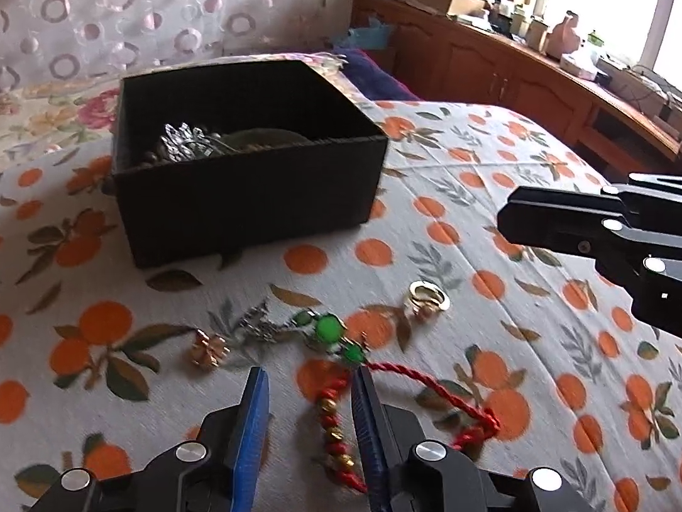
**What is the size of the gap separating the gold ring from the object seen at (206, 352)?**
8.6 cm

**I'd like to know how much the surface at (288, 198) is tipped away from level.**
88 deg

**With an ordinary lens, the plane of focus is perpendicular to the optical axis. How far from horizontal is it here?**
46 deg

